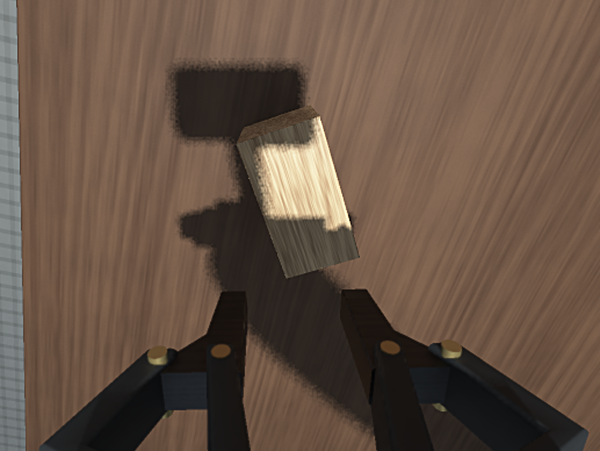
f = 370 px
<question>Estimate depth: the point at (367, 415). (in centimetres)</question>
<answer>35.3 centimetres</answer>
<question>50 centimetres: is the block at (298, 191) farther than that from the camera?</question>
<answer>no</answer>
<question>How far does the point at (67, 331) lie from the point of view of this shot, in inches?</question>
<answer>11.6 inches</answer>
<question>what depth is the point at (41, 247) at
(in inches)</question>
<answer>10.3 inches</answer>
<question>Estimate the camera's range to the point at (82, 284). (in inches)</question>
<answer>10.9 inches</answer>
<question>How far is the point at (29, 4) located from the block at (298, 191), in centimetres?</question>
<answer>19.5 centimetres</answer>
